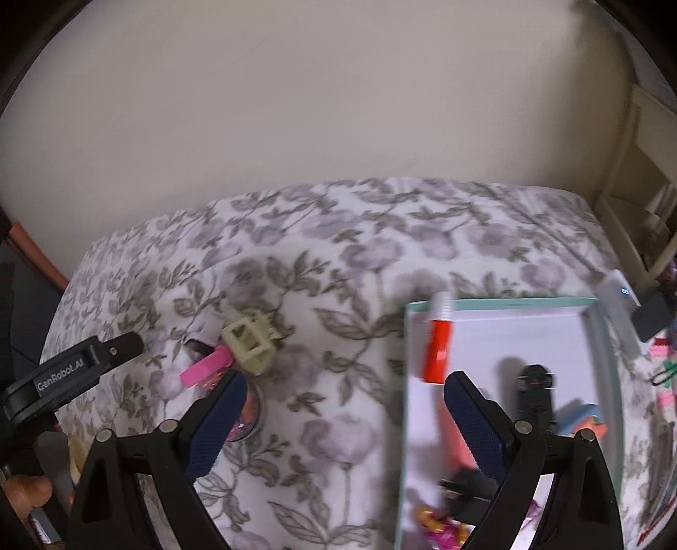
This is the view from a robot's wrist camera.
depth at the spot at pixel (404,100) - 27.1 centimetres
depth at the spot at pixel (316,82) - 26.0 centimetres
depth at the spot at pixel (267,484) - 17.9 centimetres
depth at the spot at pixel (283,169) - 37.6 centimetres
